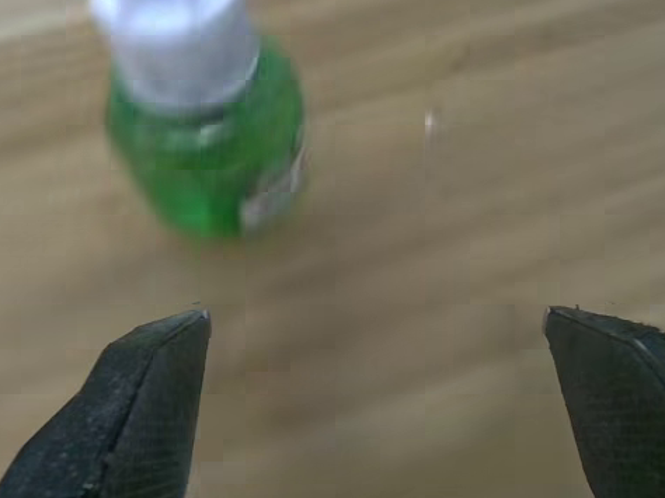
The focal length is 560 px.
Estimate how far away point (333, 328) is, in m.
0.133
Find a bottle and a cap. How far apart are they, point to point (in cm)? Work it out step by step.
Bottle: at (205, 107), depth: about 10.6 cm
Cap: at (164, 2), depth: about 9.0 cm
Offset in the image plane: about 1.3 cm
Depth offset = 10.6 - 9.0 = 1.6 cm
Total distance = sqrt(offset in the image plane^2 + depth offset^2) = sqrt(1.3^2 + 1.6^2) = 2.1 cm
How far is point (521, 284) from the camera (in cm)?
13.8
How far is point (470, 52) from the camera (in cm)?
17.5
